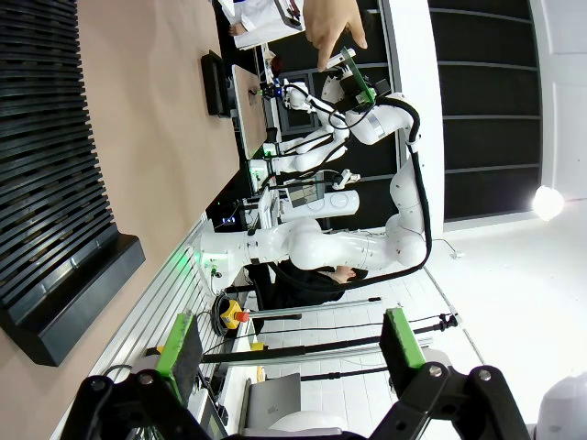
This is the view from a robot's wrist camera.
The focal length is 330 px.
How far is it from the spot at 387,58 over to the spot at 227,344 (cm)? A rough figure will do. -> approx. 468 centimeters
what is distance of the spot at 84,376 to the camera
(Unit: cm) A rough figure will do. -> approx. 25 centimeters
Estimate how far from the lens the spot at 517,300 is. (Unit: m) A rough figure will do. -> approx. 3.32 meters
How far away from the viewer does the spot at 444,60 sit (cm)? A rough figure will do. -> approx. 427 centimeters
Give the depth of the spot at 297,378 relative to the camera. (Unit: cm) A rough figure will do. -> approx. 110 centimeters
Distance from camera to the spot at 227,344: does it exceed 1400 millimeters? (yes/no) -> no
